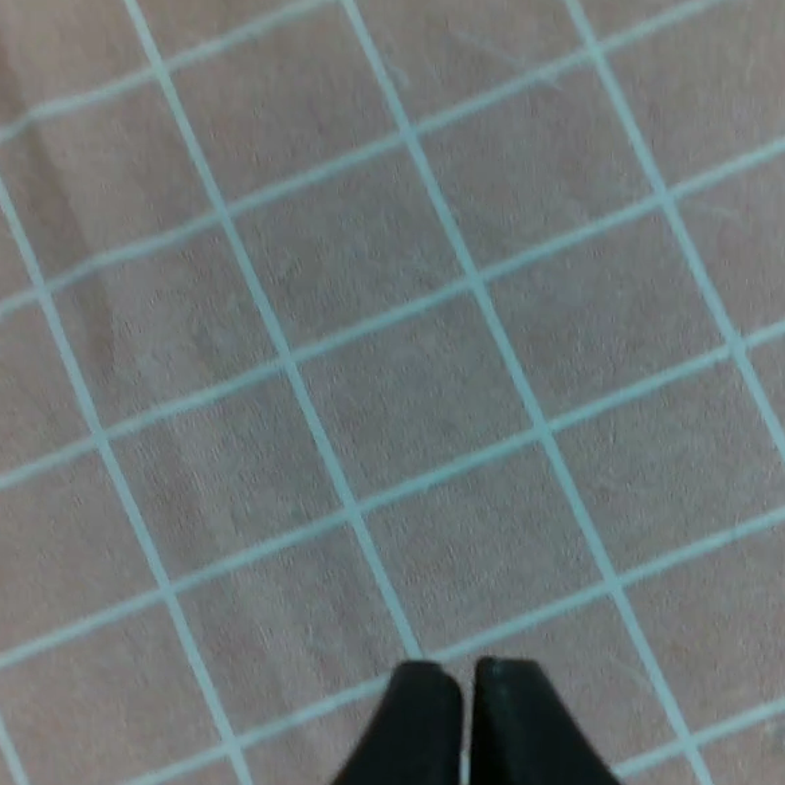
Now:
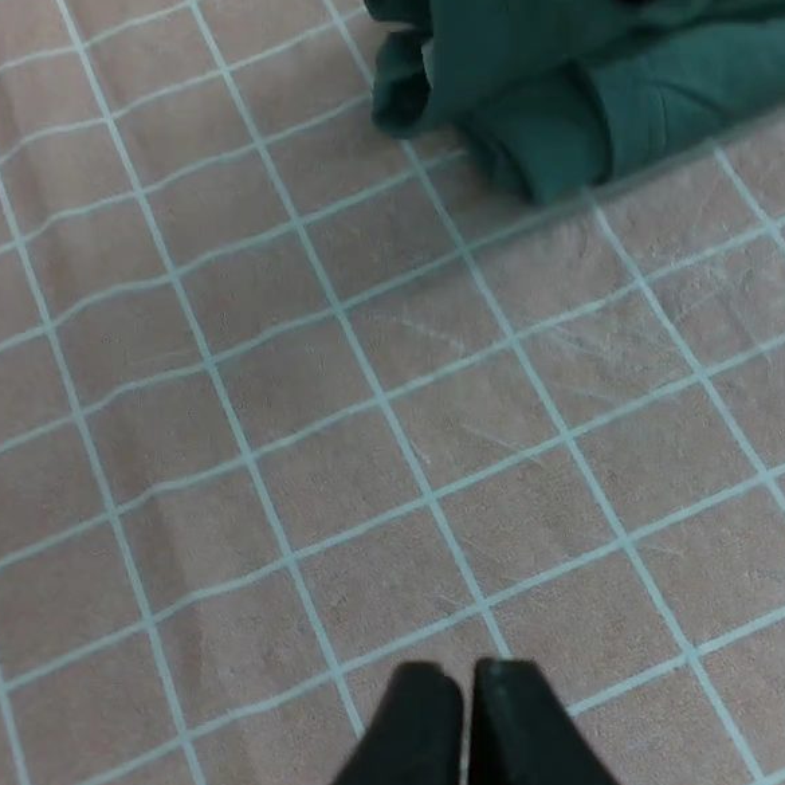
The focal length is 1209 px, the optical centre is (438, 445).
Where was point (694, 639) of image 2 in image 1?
[744, 338]
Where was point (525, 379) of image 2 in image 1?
out of view
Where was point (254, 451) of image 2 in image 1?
[168, 62]
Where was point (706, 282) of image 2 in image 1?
out of view
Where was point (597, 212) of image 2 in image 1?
out of view
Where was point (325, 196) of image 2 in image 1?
out of view
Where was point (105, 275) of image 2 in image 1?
out of view
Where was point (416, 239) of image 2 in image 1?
out of view
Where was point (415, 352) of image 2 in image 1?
out of view
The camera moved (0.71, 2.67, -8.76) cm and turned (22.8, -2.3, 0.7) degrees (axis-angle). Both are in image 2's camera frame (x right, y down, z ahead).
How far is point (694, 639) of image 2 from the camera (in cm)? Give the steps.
Same point in image 1: (744, 338)
Lens distortion: small
Corrected for the turn = (744, 338) rotated by (-22.8, 2.3, -0.7) degrees = (814, 829)
Shift in y = 829 - 639 = 190 px
Pixels from centre = 829 - 445 = 384 px
Depth = (focal length * move down - pixels from centre * move ahead) / shift = (1209 * 2.67 - 384 * (-8.76)) / 190 = (3228.03 - (-3363.84)) / 190 = 6591.87 / 190 = 34.7 cm
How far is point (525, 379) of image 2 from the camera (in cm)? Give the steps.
Same point in image 1: out of view, so can't triangulate
Estimated depth ~ 39.0 cm
